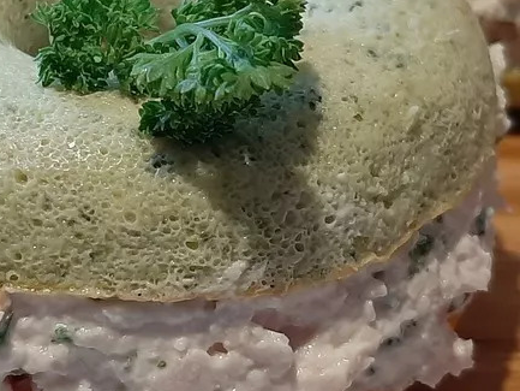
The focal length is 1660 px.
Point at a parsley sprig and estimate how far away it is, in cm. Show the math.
Location: (189, 53)
Opposite edges: (37, 63), (302, 24)
Size in the image = sqrt((302 - 37)**2 + (63 - 24)**2) = 268 px
True size ~ 3.3 cm
Depth = focal length * true size / size in the image = 1660 * 3.3 / 268 = 20.4 cm
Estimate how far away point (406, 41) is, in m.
0.231
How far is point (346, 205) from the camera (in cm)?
21.4
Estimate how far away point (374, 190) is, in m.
0.217
